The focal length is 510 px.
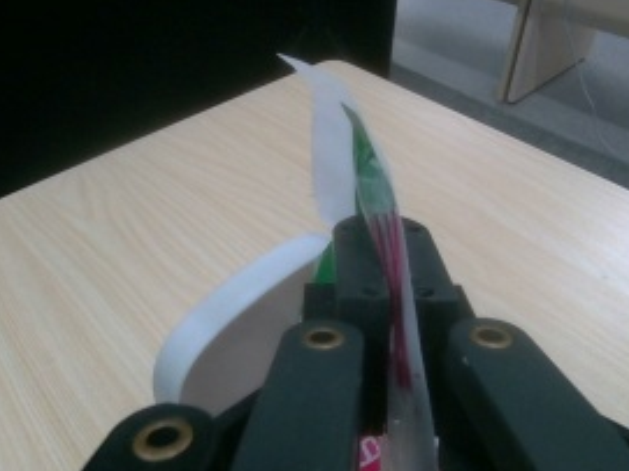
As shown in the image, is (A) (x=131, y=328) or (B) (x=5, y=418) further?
(A) (x=131, y=328)

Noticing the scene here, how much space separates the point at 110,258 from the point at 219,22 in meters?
0.864

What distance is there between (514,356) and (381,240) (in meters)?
0.034

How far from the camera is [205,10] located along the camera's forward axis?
106.4 centimetres

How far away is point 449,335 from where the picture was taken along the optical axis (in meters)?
0.070

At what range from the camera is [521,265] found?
375mm

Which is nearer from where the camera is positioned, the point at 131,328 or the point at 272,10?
the point at 131,328

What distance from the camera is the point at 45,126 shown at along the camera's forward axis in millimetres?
933

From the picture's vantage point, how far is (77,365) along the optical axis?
0.325 meters

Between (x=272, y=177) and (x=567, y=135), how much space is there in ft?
5.246

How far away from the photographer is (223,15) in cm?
110.4

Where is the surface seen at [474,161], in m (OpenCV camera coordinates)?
(0.151, -0.070, 0.470)

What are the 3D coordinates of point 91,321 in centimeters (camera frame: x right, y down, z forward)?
(-15.1, 5.8, 34.9)

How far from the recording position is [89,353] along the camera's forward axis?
1.086 feet

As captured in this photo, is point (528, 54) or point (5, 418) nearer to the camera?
point (5, 418)

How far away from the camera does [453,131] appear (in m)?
0.507

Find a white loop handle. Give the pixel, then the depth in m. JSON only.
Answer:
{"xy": [233, 300], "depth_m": 0.128}

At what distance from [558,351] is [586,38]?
2.068 meters
